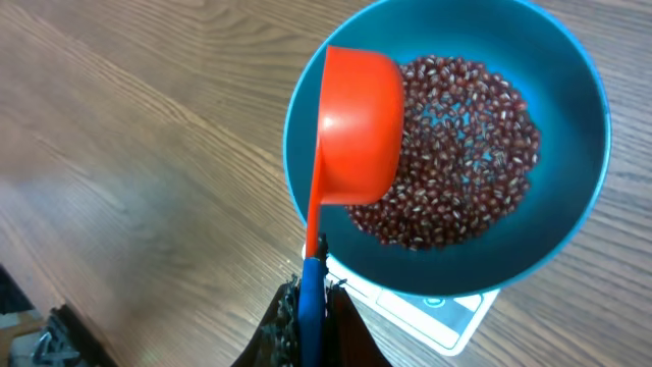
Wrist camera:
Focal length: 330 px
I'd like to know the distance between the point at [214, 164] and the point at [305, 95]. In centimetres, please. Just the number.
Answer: 19.8
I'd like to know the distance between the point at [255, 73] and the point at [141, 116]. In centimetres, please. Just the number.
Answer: 18.5
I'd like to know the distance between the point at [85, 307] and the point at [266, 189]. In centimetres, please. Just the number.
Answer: 37.4
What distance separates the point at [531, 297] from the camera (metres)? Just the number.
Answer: 0.243
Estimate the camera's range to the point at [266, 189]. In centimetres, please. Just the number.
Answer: 34.3
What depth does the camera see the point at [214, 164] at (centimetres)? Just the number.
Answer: 37.4
